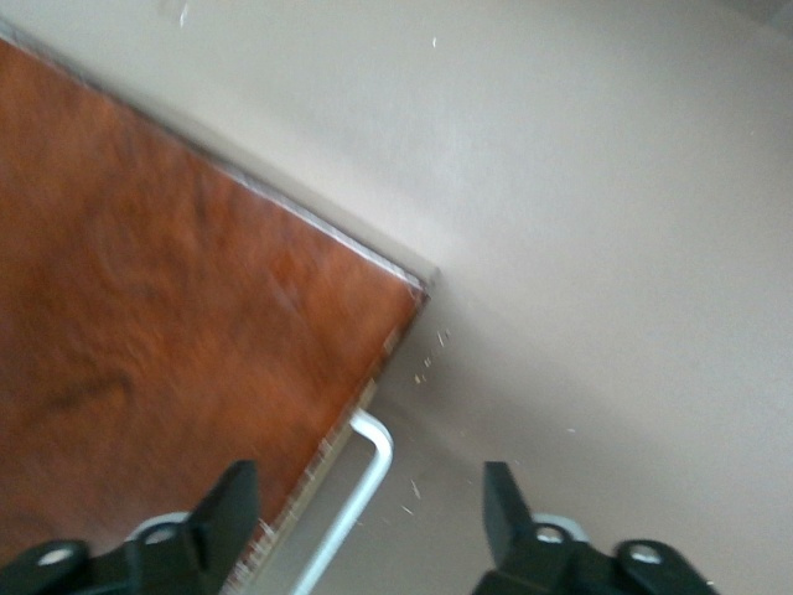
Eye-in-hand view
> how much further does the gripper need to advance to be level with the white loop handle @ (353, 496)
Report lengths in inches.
10.8
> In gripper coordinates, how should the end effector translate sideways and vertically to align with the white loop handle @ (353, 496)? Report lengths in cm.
left: 3.4, down: 14.4
